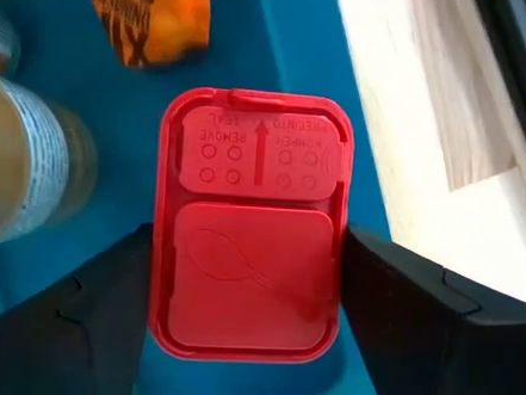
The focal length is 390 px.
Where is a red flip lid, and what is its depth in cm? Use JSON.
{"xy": [253, 191], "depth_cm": 9.4}
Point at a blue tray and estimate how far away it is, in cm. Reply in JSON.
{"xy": [279, 43], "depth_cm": 20.3}
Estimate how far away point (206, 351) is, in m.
0.095
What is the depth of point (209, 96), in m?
0.094
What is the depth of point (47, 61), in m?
0.200
